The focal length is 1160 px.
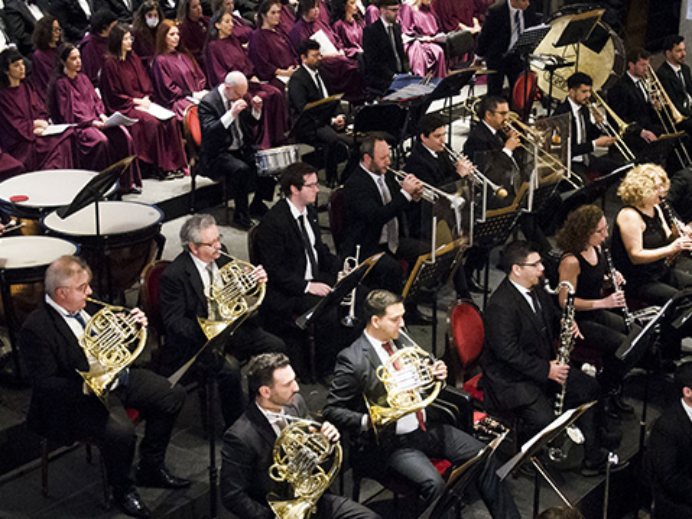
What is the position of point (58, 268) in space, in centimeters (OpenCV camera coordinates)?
(-133, 4, 542)

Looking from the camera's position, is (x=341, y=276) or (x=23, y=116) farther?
(x=23, y=116)

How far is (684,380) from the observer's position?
224 inches

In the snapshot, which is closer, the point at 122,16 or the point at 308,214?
the point at 308,214

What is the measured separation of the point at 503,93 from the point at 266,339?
644 cm

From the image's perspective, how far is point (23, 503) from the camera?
18.2ft

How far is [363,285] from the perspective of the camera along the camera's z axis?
7206 mm

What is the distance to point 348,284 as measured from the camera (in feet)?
18.9

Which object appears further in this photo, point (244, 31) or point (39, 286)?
point (244, 31)

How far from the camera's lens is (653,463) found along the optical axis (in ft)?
18.9

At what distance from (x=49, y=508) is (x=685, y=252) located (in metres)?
4.75

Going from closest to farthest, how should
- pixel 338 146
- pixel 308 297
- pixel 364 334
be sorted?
pixel 364 334, pixel 308 297, pixel 338 146

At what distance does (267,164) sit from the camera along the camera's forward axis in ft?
28.0

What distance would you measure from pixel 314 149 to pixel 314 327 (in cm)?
394

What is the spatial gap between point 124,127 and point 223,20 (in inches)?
68.8

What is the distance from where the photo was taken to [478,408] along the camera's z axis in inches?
248

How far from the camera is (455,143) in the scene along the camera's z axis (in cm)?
1123

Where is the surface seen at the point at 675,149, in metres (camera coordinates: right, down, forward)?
(2.85, -0.95, 10.00)

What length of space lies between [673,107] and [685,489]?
18.0 ft

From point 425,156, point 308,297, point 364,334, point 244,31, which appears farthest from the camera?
point 244,31

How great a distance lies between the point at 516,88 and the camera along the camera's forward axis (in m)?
10.3

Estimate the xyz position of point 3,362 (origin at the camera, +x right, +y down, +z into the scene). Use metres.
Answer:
(-1.94, 0.58, 6.62)

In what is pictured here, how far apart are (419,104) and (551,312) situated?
3215mm
